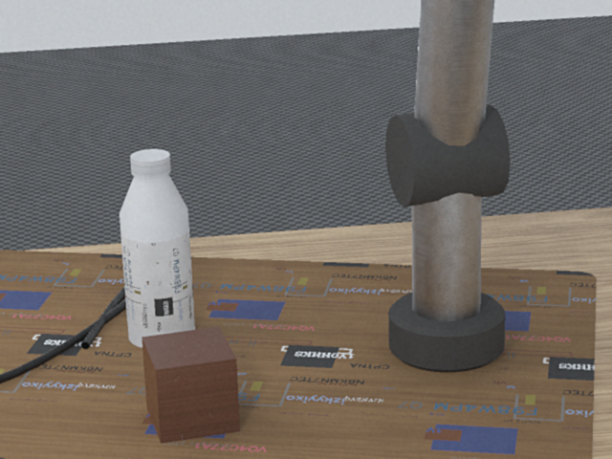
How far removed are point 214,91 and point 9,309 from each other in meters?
3.826

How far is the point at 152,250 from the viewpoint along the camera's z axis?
126.9 cm

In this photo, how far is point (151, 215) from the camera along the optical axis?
4.139 feet

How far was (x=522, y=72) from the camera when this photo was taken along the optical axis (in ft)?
17.298

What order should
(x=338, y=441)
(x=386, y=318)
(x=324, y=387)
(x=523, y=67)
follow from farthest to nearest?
(x=523, y=67) > (x=386, y=318) > (x=324, y=387) > (x=338, y=441)

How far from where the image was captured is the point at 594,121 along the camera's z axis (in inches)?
187.64

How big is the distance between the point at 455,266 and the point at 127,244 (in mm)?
252

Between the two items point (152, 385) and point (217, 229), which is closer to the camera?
point (152, 385)

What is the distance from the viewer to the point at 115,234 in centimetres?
403.9

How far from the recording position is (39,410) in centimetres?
120.7

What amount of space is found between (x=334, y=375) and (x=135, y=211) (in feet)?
0.639

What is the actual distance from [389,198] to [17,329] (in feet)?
9.570

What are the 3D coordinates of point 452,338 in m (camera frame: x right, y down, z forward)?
(0.108, 0.081, 1.231)

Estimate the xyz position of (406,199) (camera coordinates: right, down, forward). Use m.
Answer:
(0.073, -0.022, 1.211)

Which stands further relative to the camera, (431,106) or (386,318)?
(386,318)

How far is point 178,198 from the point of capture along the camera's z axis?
1276mm

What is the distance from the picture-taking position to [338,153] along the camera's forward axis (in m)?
4.569
